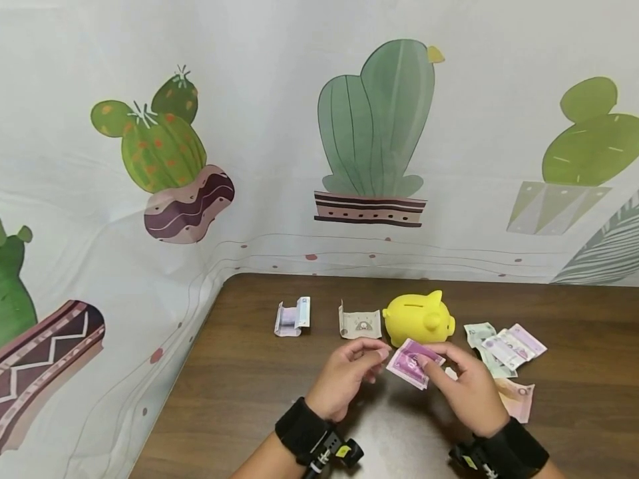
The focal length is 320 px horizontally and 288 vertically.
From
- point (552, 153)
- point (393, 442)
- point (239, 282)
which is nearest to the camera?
point (552, 153)

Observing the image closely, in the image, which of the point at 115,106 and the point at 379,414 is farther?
the point at 379,414

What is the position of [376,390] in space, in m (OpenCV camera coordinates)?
(0.096, 0.281, 0.529)

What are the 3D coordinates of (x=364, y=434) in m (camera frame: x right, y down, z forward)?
(0.069, 0.327, 0.475)

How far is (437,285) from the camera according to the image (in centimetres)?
68.2

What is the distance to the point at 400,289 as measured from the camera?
680mm

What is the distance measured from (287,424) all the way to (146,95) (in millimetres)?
459

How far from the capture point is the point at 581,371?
0.498 metres

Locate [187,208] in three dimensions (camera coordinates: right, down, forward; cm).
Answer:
(-20.3, -5.4, 50.8)

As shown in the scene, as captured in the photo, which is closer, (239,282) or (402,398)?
(402,398)

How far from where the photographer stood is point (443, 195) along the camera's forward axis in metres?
0.504

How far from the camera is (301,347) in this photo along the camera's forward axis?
59.5 cm

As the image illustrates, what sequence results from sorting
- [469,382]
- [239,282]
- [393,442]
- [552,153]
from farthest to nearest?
1. [239,282]
2. [393,442]
3. [552,153]
4. [469,382]

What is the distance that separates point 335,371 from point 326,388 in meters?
0.026

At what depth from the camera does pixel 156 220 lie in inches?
19.20

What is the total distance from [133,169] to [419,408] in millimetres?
566

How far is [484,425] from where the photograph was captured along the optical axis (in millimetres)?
358

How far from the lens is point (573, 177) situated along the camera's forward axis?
0.440 metres

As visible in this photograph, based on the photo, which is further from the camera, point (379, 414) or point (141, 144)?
point (379, 414)

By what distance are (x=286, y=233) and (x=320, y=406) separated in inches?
13.44

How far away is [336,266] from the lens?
68.0 cm

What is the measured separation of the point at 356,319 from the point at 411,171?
0.334 m

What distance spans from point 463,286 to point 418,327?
22.0cm
